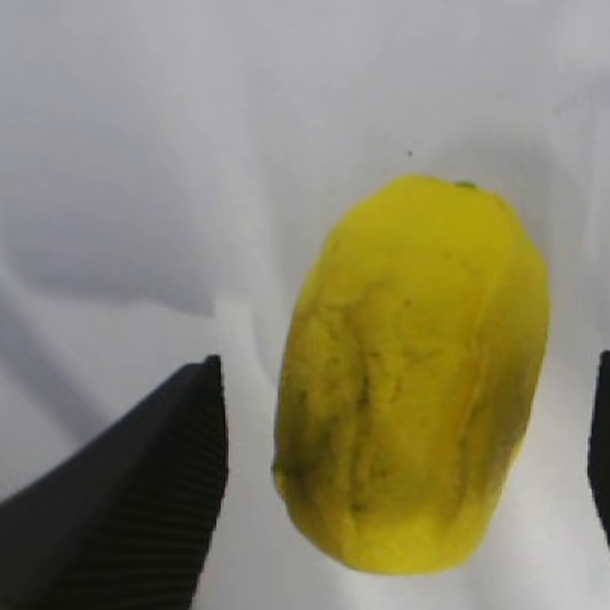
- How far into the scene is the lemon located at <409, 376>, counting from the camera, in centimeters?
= 10.6
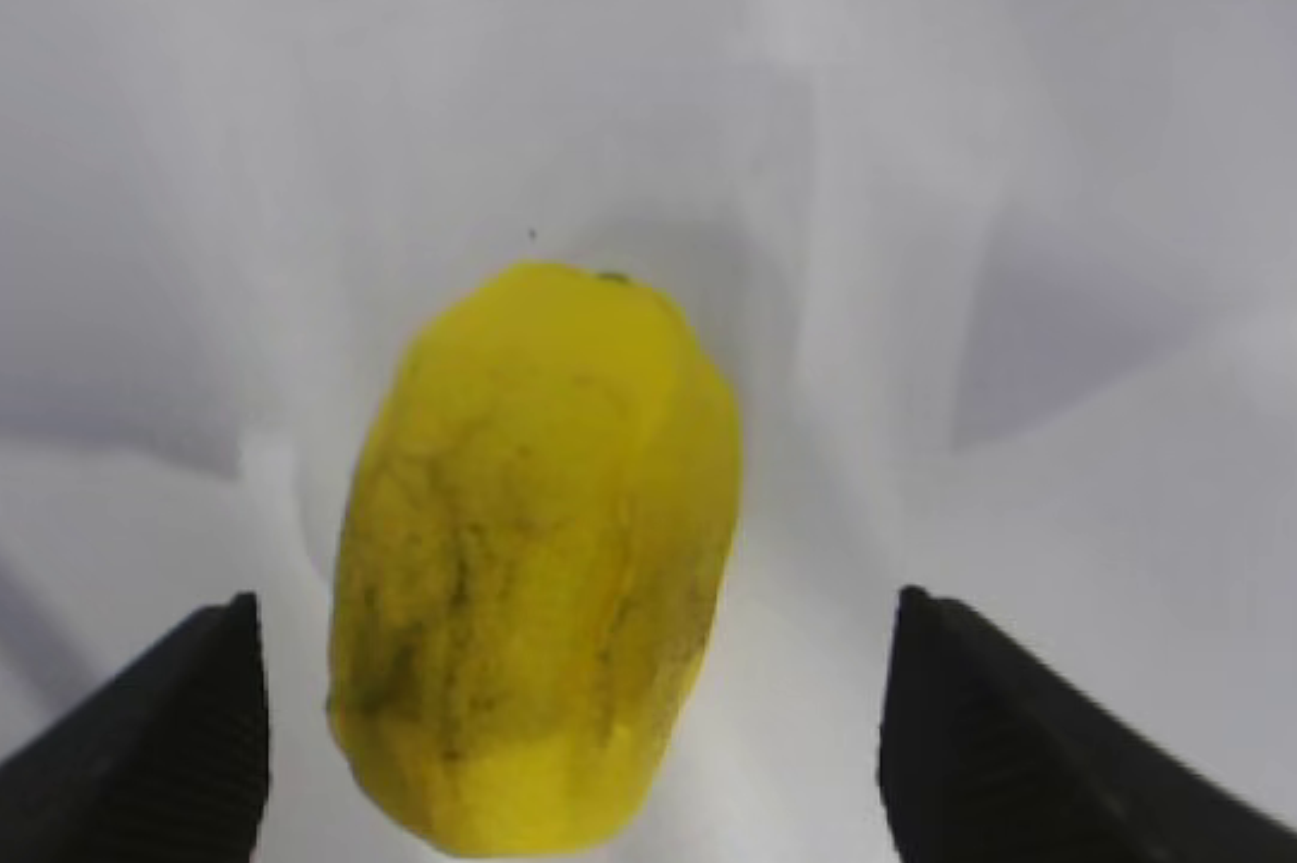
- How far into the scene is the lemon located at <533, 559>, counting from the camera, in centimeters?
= 11.4
